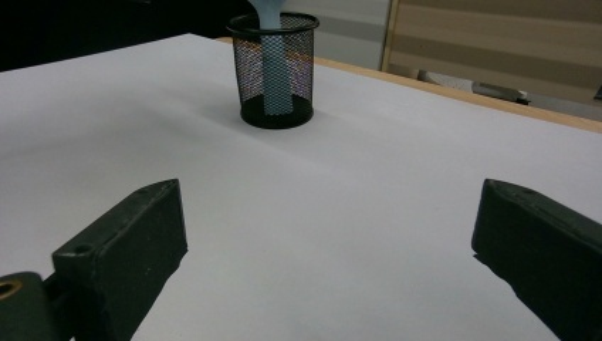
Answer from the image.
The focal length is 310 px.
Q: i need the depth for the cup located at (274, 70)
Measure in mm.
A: Its depth is about 291 millimeters.
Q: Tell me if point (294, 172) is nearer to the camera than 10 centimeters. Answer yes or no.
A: no
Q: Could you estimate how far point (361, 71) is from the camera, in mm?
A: Roughly 533 millimeters.
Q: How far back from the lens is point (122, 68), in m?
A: Around 0.475 meters.
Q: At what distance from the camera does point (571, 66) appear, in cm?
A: Depth: 109.8 centimeters.
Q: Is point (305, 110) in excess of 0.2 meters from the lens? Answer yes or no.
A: yes
